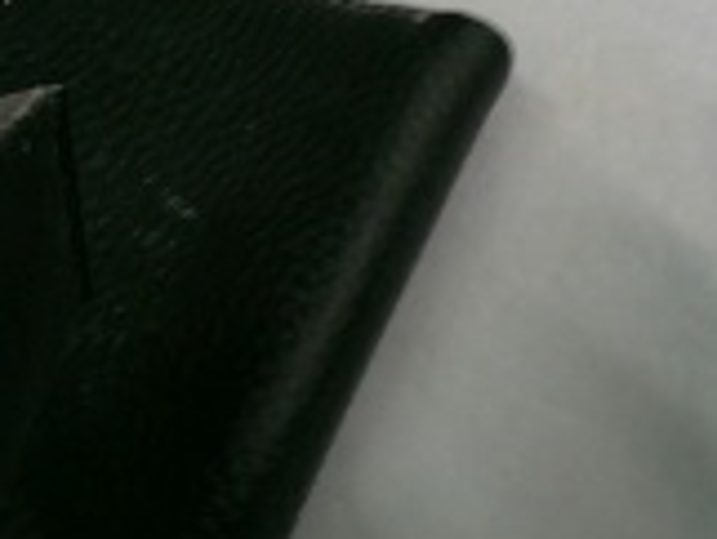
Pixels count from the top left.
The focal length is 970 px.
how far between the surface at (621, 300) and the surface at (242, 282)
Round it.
2 inches.
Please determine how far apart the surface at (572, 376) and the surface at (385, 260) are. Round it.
1 inch.
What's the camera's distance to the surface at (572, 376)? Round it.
5 inches.
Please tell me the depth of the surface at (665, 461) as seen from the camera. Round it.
4 inches.
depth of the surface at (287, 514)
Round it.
4 inches.
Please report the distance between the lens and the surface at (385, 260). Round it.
4 inches.
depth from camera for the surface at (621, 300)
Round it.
5 inches.
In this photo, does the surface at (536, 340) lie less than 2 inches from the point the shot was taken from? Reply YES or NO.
NO.
